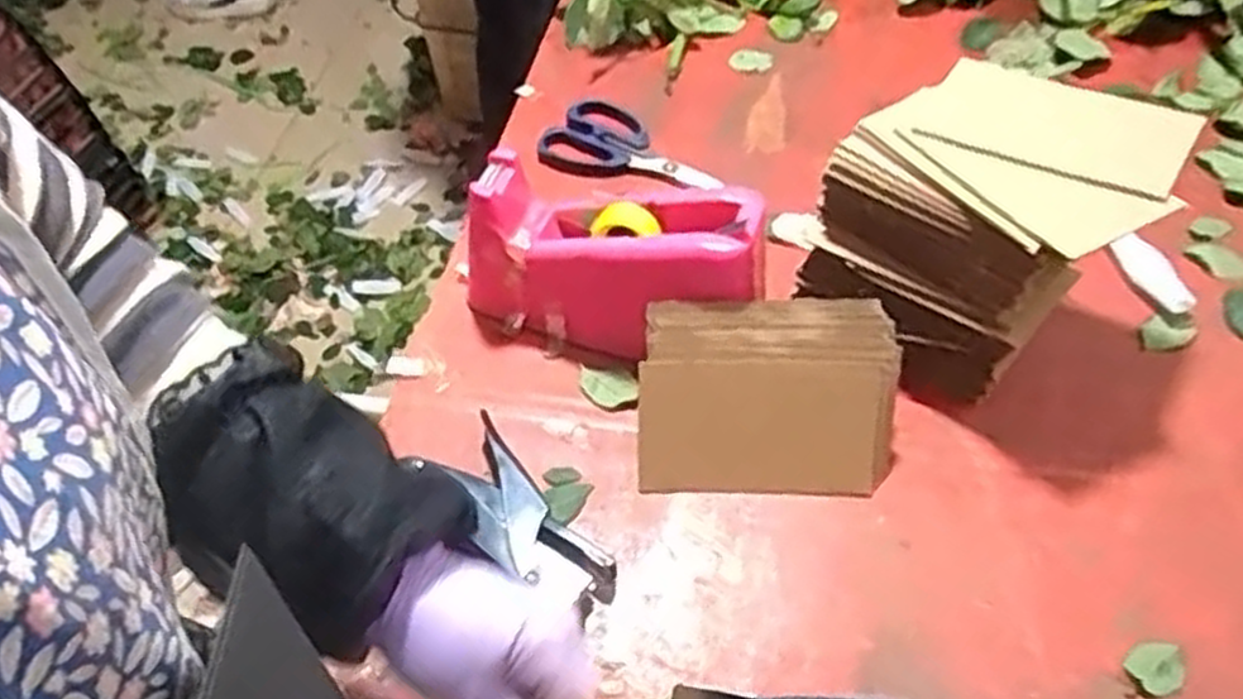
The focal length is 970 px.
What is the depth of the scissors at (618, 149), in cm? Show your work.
Edges: (539, 160), (721, 181)
Physical size across the line of sight ~ 14.5 cm
Size in pixels = sqrt((721 - 539)**2 + (181 - 160)**2) = 183 px
Distance from the camera = focal length * physical size / size in pixels = 970 * 14.5 / 183 = 76.9 cm
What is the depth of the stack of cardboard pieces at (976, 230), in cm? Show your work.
Edges: (915, 390), (1201, 117)
Physical size across the line of sight ~ 24.1 cm
Size in pixels = sqrt((1201 - 915)**2 + (390 - 117)**2) = 395 px
Distance from the camera = focal length * physical size / size in pixels = 970 * 24.1 / 395 = 59.2 cm
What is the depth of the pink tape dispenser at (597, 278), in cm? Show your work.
Edges: (465, 239), (764, 287)
Physical size across the line of sight ~ 19.7 cm
Size in pixels = sqrt((764 - 465)**2 + (287 - 239)**2) = 303 px
Distance from the camera = focal length * physical size / size in pixels = 970 * 19.7 / 303 = 63.1 cm
